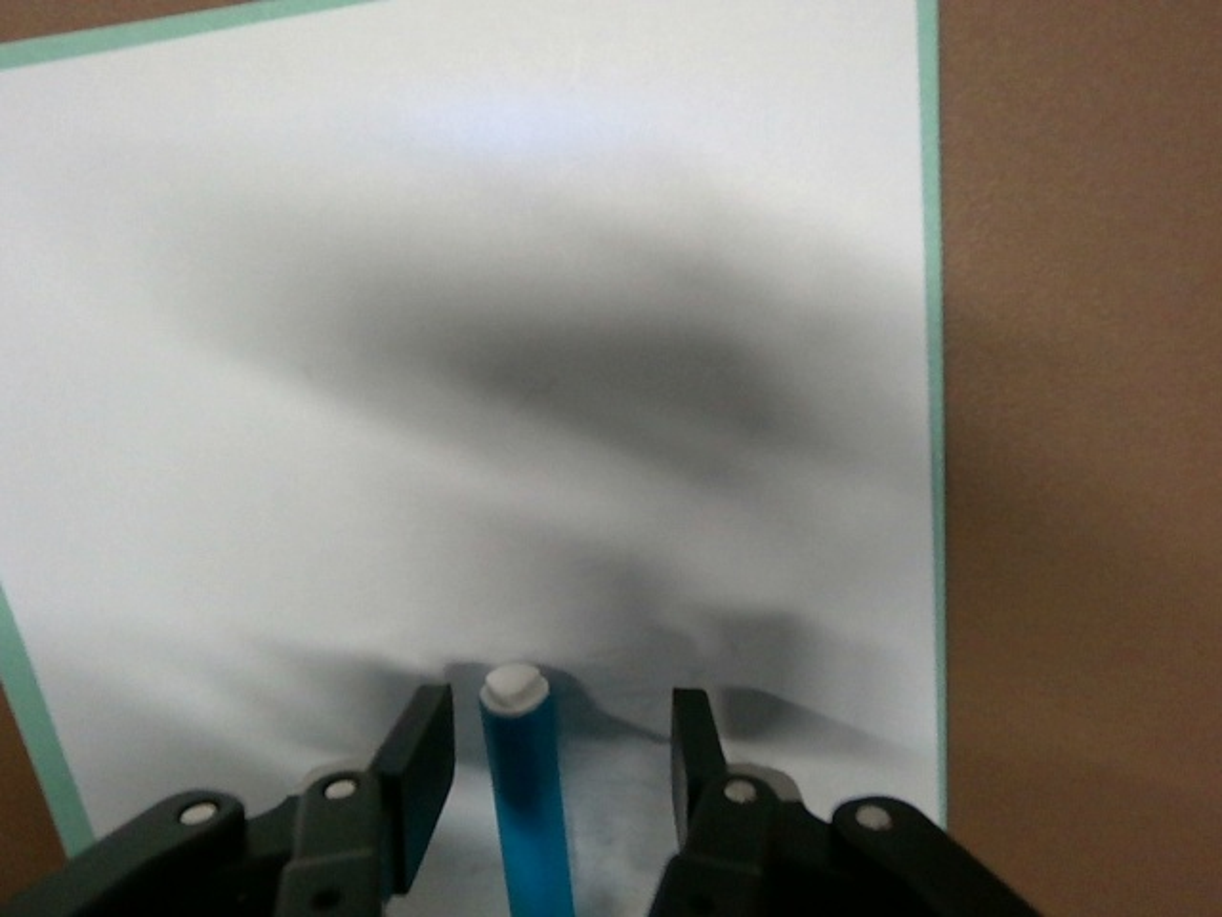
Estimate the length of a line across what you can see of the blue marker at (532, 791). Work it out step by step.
True size ≈ 1.5 cm
Opposite edges: (493, 795), (560, 789)
Apparent size = √((560 - 493)² + (795 - 789)²) = 67 px
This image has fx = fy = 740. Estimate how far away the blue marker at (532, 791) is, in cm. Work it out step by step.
Depth = focal length · true size / apparent size = 740 · 1.5 / 67 = 16.6 cm
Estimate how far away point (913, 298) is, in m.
0.144
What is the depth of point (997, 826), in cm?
17.5
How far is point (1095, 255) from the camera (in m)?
0.141
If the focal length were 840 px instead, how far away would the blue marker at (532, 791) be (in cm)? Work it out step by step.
Depth = focal length · true size / apparent size = 840 · 1.5 / 67 = 18.8 cm
